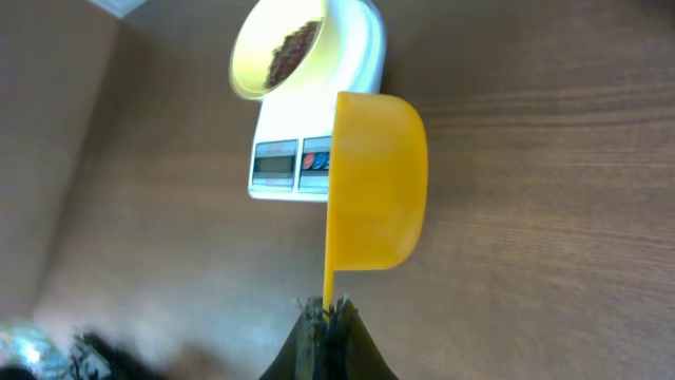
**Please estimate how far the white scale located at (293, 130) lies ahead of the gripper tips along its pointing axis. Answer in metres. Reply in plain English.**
Along where the gripper points, the separation between its tips and the white scale located at (293, 130) is 0.282 m.

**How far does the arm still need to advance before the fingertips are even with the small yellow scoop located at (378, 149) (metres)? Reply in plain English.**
Only counting the approach direction, the small yellow scoop located at (378, 149) is forward of the fingertip plane by 0.025 m.

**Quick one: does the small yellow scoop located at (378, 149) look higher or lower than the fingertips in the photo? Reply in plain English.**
The small yellow scoop located at (378, 149) is higher in the photo.

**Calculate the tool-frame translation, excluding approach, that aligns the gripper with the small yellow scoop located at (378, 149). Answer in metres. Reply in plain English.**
The sideways and vertical offset from the gripper's axis to the small yellow scoop located at (378, 149) is 0.013 m right and 0.040 m up.

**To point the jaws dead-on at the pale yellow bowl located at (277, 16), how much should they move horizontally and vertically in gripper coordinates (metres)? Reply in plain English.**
The alignment correction needed for the pale yellow bowl located at (277, 16) in the gripper frame is 0.061 m left and 0.087 m up.

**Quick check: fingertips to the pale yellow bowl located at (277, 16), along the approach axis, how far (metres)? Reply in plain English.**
The pale yellow bowl located at (277, 16) lies ahead of the gripper tips, along the gripper axis, by 0.322 m.

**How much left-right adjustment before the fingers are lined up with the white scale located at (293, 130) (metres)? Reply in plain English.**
Measured left/right from the fingertips, the white scale located at (293, 130) sits 0.045 m left.

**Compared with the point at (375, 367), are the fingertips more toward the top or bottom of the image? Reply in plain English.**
The fingertips are nearer the top of the image than the point at (375, 367).

